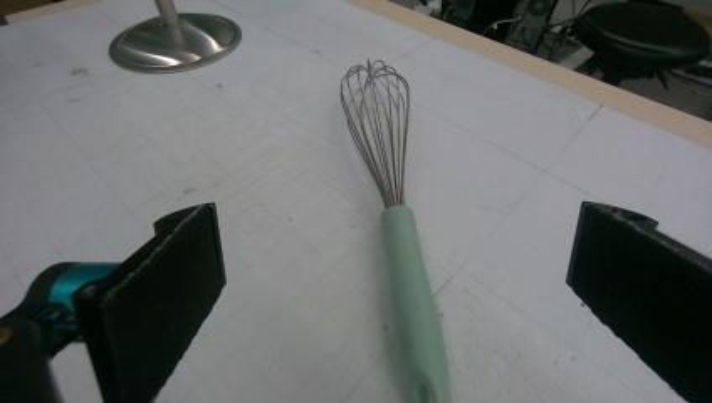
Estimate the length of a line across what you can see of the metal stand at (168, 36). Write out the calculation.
Real size ≈ 14.0 cm
Opposite edges: (118, 36), (240, 36)
Size in pixels = 240 - 118 = 122 px
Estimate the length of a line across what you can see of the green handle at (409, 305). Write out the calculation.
Real size ≈ 2.1 cm
Opposite edges: (394, 308), (434, 302)
Size in pixels = sqrt((434 - 394)^2 + (308 - 302)^2) = 40 px
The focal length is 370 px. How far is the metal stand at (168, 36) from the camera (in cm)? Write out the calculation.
Depth = focal length * real size / size in pixels = 370 * 14.0 / 122 = 42.5 cm
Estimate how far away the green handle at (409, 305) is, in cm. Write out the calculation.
Depth = focal length * real size / size in pixels = 370 * 2.1 / 40 = 19.4 cm
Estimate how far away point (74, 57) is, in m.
0.402
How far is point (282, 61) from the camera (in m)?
0.402
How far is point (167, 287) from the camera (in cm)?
6.7
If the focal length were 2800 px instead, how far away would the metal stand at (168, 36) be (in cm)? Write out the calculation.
Depth = focal length * real size / size in pixels = 2800 * 14.0 / 122 = 321.3 cm
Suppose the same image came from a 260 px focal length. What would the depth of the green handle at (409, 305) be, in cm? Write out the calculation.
Depth = focal length * real size / size in pixels = 260 * 2.1 / 40 = 13.7 cm
